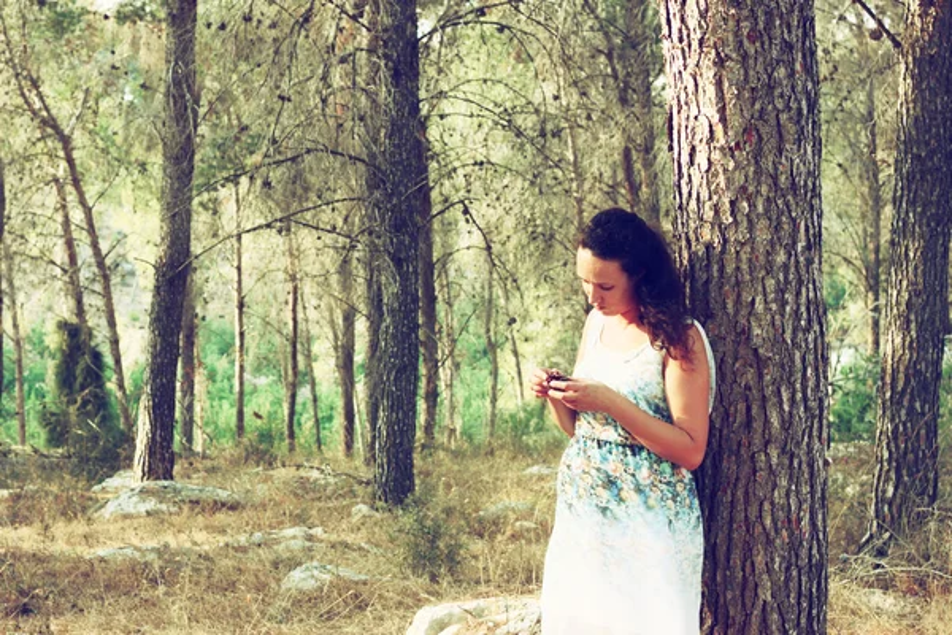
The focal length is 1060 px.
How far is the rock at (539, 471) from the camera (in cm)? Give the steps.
Edge pixels: (522, 472), (556, 471)
True span ≈ 35.0 cm
Span in the image = √((556 - 522)² + (472 - 471)²) = 34 px
Depth = focal length · true span / span in the image = 1060 · 35.0 / 34 = 1091.2 cm
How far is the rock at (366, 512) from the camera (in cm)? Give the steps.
Edge pixels: (350, 517), (381, 513)
True span ≈ 25.5 cm
Span in the image = √((381 - 350)² + (517 - 513)²) = 31 px
Depth = focal length · true span / span in the image = 1060 · 25.5 / 31 = 871.9 cm
